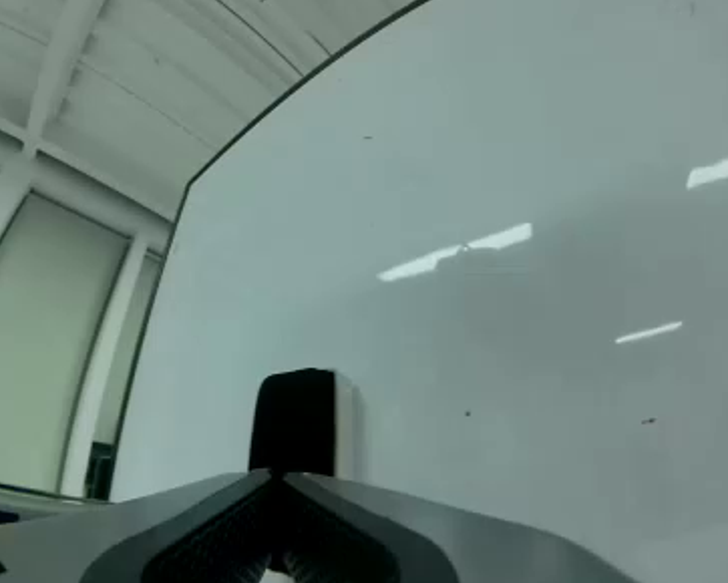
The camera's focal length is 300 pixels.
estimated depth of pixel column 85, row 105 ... 121.6 centimeters
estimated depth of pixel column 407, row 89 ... 28.2 centimeters
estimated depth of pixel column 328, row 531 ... 7.0 centimeters
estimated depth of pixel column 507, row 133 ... 20.0 centimeters
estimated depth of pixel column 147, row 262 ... 201.0 centimeters
